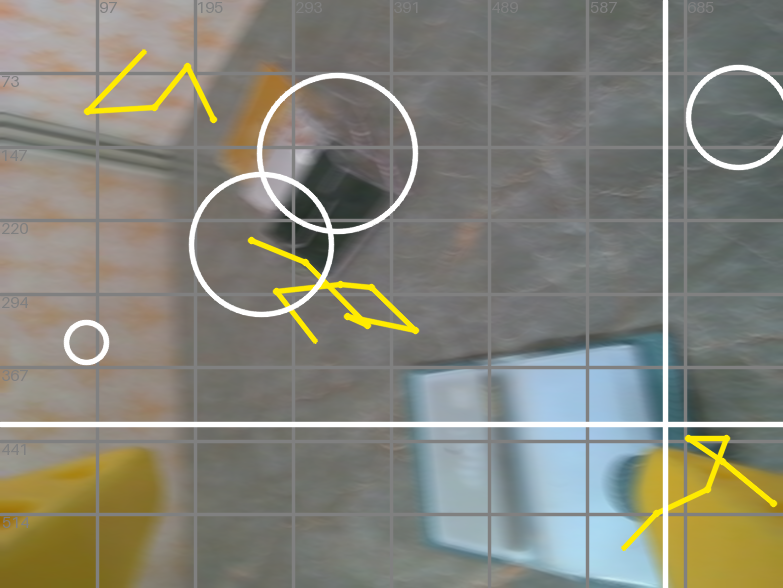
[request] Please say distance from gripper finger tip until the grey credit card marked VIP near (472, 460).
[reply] ~17.5 centimetres
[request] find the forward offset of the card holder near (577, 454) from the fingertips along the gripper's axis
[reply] ~8.8 centimetres
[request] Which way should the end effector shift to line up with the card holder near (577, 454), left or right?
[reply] right
